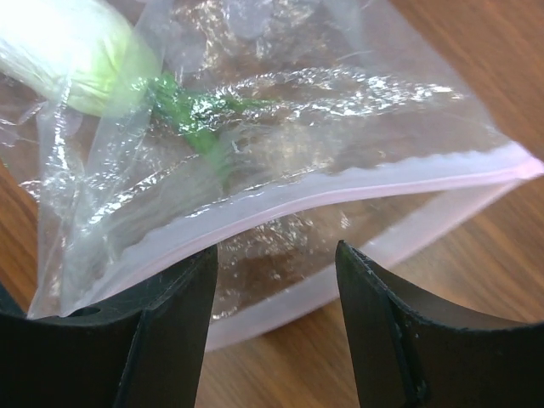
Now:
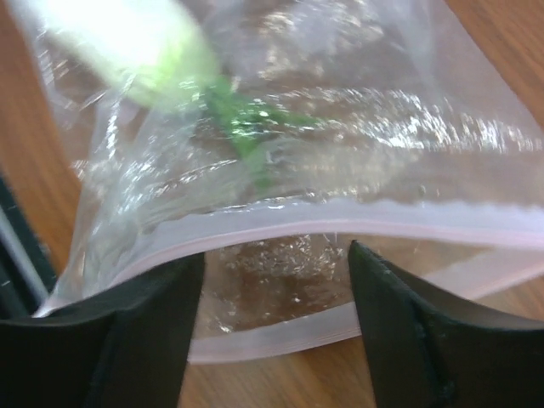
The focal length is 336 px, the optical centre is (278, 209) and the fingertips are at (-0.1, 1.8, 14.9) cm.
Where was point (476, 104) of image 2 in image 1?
[409, 68]
